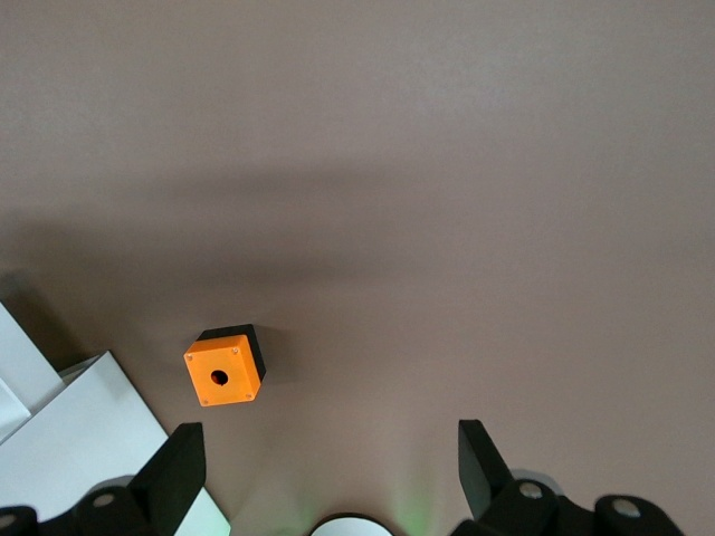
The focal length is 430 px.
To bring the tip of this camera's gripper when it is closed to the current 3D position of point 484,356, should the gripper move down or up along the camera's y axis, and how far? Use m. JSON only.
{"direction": "down", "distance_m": 0.056}

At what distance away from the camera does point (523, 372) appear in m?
0.579

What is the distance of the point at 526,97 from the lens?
467 mm

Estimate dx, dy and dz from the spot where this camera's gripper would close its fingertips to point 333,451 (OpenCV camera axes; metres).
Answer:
(-0.029, 0.210, 0.475)

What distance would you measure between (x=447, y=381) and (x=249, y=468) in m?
0.332

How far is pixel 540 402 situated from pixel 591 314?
143mm

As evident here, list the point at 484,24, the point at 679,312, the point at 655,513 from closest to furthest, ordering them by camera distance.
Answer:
the point at 655,513 → the point at 484,24 → the point at 679,312

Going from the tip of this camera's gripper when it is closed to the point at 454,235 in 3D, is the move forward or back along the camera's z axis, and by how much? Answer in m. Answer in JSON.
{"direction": "forward", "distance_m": 0.358}

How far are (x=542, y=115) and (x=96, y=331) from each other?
62.7 cm

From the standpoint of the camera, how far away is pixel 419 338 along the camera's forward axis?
0.570 m

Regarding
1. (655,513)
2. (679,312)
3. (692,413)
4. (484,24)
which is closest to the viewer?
(655,513)

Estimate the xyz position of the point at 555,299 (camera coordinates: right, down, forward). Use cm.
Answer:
(24.7, 3.8, 54.3)

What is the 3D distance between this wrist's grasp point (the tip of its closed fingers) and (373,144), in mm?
385

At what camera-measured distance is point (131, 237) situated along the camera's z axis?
541 millimetres

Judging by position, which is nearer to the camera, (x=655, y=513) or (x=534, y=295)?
(x=655, y=513)

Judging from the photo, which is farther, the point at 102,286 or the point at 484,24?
the point at 102,286

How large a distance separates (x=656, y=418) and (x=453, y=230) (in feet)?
1.309

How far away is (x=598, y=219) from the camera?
1.662 ft

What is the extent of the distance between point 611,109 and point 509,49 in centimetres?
13.1

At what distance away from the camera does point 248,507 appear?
26.92 inches

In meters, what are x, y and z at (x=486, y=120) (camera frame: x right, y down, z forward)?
(0.140, -0.166, 0.477)

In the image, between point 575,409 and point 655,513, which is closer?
point 655,513

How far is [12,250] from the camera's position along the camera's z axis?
0.554 m

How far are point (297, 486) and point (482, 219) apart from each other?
0.487 m

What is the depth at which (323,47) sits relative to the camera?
1.508ft

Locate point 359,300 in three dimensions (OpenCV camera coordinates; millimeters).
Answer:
(-1, 40, 556)

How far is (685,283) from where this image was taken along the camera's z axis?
20.77 inches
